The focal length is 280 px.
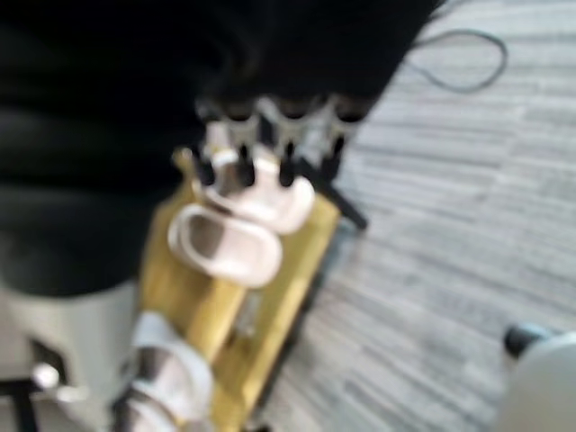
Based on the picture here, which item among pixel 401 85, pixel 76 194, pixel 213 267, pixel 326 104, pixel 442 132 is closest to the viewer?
pixel 76 194

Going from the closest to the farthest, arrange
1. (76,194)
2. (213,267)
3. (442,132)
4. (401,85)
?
(76,194) → (213,267) → (442,132) → (401,85)

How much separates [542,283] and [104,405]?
612mm

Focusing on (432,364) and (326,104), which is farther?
(432,364)

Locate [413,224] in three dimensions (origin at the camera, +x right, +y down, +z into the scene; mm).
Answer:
(290, -11, 595)

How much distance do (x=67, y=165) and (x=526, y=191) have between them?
66.6 centimetres

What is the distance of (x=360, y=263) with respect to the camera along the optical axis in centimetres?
63.4

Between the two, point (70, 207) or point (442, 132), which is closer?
point (70, 207)

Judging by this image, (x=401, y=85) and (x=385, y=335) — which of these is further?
(x=401, y=85)

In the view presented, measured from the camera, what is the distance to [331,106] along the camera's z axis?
106 mm

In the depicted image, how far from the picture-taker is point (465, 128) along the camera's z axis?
59.2 cm

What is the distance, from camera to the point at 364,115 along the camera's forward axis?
0.11 m

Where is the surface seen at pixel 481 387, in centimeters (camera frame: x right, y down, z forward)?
(34.4, 26.3, 47.4)

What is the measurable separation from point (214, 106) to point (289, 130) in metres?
0.04

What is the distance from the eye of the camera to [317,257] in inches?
22.60

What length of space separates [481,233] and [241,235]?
45.0cm

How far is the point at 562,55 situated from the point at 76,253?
2.713ft

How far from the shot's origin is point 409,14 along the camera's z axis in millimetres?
78

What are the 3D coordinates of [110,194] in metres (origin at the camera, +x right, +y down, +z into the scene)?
(-0.039, -0.008, 0.067)

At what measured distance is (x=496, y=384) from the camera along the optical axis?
0.46m

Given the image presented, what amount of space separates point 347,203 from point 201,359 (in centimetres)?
37.9

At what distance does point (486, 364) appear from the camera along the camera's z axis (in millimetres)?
477

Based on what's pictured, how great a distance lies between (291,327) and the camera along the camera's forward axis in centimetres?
68.2
